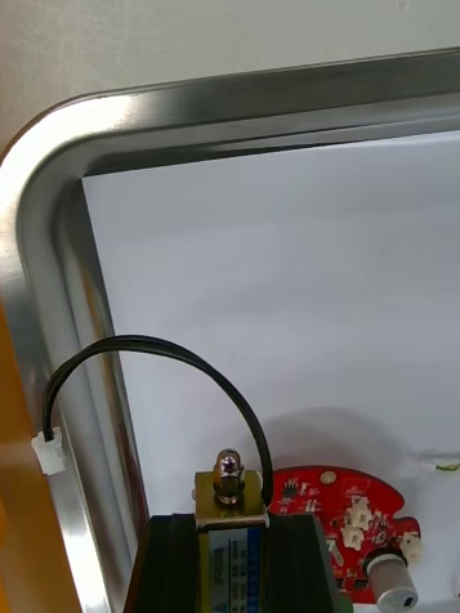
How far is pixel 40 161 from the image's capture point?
13.8 centimetres

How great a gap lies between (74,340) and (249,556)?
93 mm

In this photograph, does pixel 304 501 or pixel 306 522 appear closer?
pixel 306 522

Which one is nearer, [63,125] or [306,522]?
[306,522]

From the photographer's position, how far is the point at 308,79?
0.135 metres

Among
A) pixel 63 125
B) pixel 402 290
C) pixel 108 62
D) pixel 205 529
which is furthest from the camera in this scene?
pixel 402 290

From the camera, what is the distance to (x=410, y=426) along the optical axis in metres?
0.199

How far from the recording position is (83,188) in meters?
0.160

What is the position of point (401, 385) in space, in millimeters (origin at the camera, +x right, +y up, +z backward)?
(66, -30, -194)

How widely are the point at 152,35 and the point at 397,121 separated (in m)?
0.083

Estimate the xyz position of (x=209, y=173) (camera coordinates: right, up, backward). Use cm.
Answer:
(-0.7, 4.4, -16.7)

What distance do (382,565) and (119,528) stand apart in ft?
0.337

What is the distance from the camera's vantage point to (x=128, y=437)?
0.188 m

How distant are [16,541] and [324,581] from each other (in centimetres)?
15.8

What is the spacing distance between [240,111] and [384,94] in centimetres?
4.0

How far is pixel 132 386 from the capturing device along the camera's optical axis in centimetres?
18.6

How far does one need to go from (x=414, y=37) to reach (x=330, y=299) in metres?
0.092

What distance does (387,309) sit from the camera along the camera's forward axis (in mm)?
185

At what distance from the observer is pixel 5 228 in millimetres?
142

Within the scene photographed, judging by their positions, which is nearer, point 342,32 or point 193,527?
point 193,527

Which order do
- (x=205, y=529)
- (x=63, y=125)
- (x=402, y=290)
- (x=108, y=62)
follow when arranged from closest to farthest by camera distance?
(x=205, y=529) < (x=63, y=125) < (x=108, y=62) < (x=402, y=290)

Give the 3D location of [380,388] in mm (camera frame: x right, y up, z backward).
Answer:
(58, -31, -194)

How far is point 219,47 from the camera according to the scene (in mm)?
159
